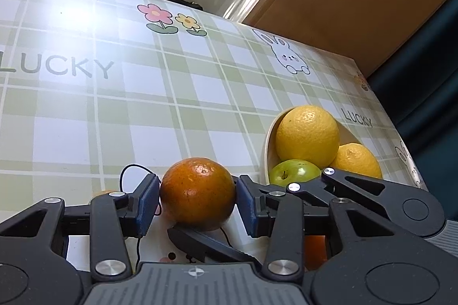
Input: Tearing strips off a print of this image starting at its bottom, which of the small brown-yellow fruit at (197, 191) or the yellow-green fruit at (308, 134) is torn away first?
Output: the small brown-yellow fruit
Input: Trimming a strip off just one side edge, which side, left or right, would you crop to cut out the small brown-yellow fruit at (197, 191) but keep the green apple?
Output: left
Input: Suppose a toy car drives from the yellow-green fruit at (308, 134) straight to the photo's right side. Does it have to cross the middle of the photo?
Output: no
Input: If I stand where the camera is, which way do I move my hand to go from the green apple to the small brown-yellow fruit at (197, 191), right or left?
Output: left
